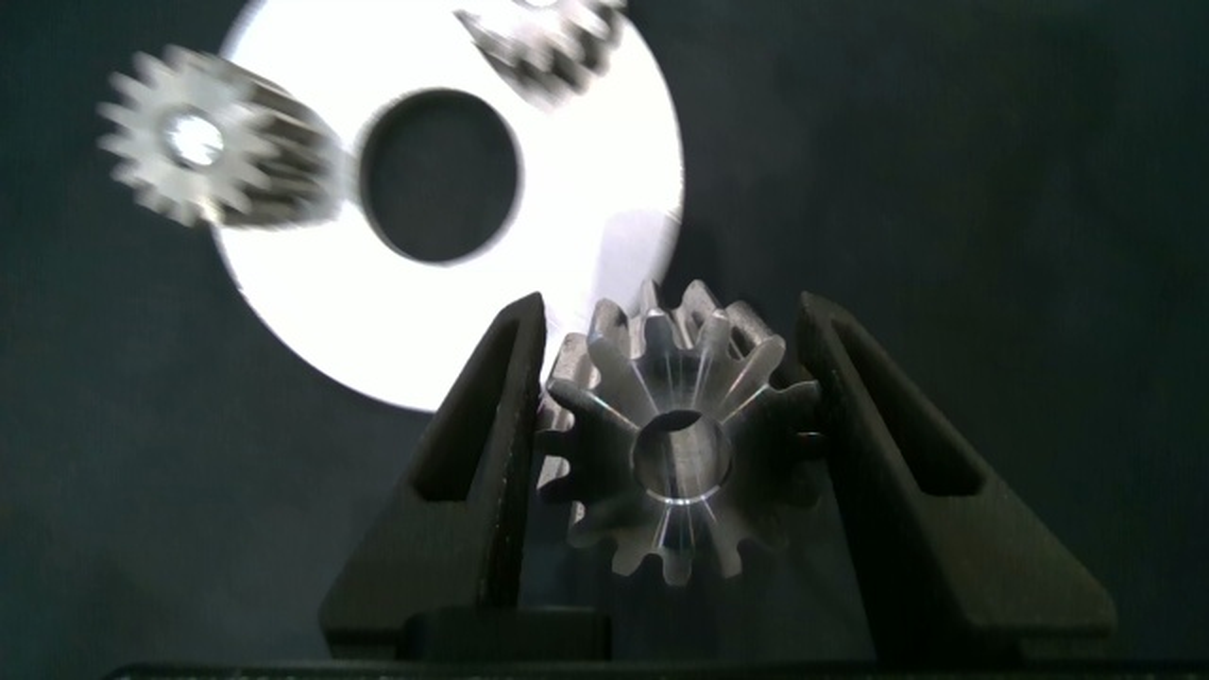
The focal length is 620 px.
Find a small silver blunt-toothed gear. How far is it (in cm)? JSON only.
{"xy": [673, 437], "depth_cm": 10.3}
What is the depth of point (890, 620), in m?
0.081
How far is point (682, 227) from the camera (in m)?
0.182
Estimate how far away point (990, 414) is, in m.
0.185
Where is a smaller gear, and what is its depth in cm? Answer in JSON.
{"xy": [543, 38], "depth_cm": 14.6}
